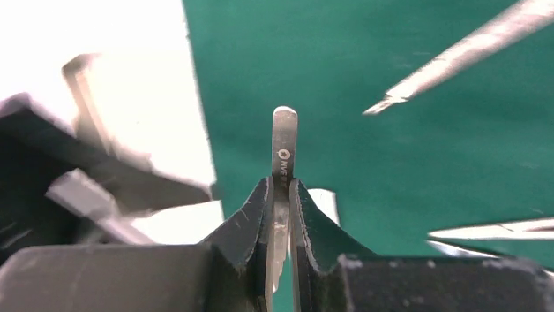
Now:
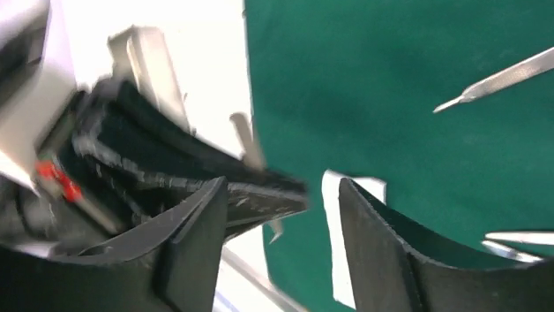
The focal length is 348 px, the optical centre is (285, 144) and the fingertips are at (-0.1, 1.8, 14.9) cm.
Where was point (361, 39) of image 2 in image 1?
[291, 51]
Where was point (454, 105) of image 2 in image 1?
[384, 108]
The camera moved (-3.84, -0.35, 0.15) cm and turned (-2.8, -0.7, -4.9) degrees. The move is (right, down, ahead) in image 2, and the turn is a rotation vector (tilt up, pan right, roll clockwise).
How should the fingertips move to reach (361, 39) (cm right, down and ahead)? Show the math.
Match in image 1: (291, 51)
Lens distortion: small
Corrected for the turn = (291, 51) rotated by (2.8, 0.7, 4.9) degrees = (304, 34)
Disparity in x = 304 - 361 = -57 px
Pixels from centre = 304 - 285 = 19 px
Depth = (focal length * move right - pixels from centre * move ahead) / disparity = (348 * (-3.84) - 19 * 0.15) / (-57) = (-1336.32 - 2.85) / (-57) = -1339.17 / (-57) = 23.5 cm
Right of the camera = (x - centre x) * depth / focal length = (361 - 285) * 23.5 / 348 = 5.1 cm
Down from the camera = (y - centre y) * depth / focal length = (39 - 144) * 23.5 / 348 = -7.1 cm
Offset = (right, down, depth) - fingertips = (5.1, -7.1, 23.5) - (-0.1, 1.8, 14.9) = (5.2, -8.9, 8.6) cm
Between the fingers? no
